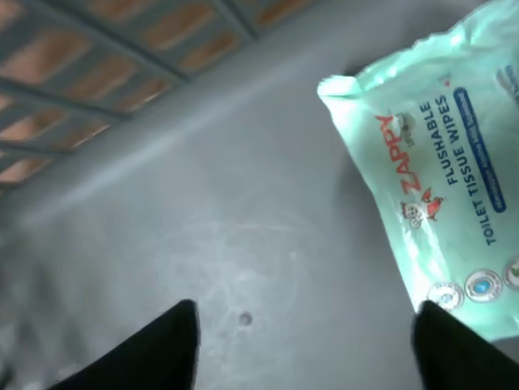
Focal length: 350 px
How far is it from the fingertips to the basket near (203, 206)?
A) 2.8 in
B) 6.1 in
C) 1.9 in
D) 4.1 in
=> D
